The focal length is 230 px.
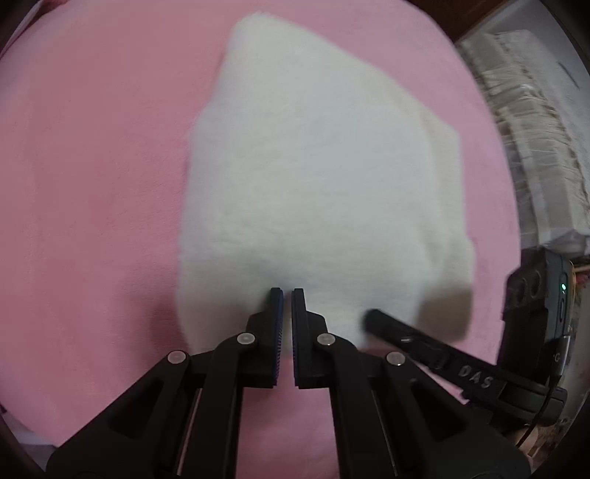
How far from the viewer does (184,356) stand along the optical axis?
7.0cm

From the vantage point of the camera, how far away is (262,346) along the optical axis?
81mm

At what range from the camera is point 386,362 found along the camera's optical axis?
0.068 m

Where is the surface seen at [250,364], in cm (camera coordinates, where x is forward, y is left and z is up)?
(7.1, 1.5, -4.4)

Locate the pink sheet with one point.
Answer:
(92, 184)

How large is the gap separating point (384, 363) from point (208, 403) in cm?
6.0

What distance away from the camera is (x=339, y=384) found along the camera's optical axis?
0.058 meters

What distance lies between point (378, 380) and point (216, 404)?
0.055m

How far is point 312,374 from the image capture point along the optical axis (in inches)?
2.68

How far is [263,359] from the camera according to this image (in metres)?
0.074

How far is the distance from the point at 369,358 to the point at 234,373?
4.9 cm

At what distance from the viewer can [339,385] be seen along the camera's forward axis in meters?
0.058

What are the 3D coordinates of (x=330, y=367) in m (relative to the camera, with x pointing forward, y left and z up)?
(0.071, -0.014, -0.046)

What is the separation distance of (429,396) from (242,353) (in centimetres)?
6.8

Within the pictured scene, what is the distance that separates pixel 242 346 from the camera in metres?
0.076
